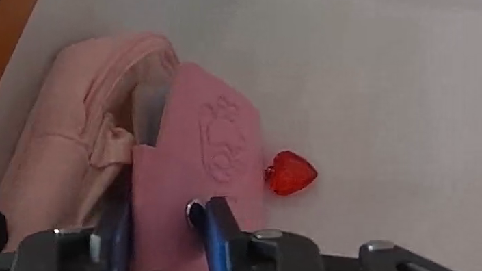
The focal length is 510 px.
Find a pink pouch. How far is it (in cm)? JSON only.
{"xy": [68, 135], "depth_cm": 15.7}
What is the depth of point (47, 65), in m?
0.177
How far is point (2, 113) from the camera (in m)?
0.161
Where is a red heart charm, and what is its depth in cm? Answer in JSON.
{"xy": [289, 174], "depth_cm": 21.0}
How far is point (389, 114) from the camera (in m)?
0.214
